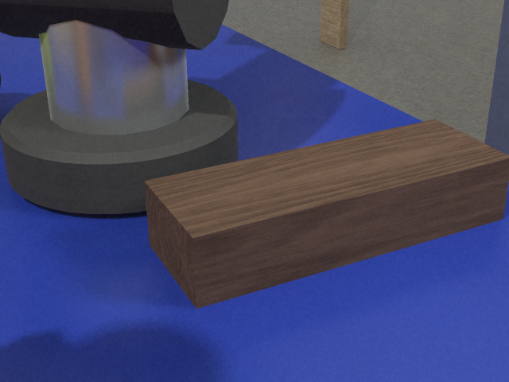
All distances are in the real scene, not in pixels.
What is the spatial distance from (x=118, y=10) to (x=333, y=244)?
143 millimetres

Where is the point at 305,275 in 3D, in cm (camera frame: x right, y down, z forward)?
(2.2, 3.7, 32.3)

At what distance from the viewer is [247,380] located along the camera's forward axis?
10.43 inches

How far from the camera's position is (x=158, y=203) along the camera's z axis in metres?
0.321

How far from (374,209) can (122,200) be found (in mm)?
123

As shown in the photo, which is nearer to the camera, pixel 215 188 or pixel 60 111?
pixel 215 188

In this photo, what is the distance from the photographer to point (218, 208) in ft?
1.016

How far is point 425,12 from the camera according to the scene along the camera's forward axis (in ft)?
13.200

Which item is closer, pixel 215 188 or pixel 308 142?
pixel 215 188

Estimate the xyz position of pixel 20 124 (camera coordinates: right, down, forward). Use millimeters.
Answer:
(-123, -35, 393)

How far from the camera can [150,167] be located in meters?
0.362

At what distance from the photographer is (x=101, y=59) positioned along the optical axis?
0.361m

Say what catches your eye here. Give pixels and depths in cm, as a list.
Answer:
- block (320, 207): 31.2 cm

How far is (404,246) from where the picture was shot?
344 millimetres

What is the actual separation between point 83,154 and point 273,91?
214mm

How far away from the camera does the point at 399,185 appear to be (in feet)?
1.074

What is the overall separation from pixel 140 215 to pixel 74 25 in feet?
0.318

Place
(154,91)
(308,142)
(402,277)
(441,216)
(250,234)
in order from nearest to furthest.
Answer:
(250,234), (402,277), (441,216), (154,91), (308,142)
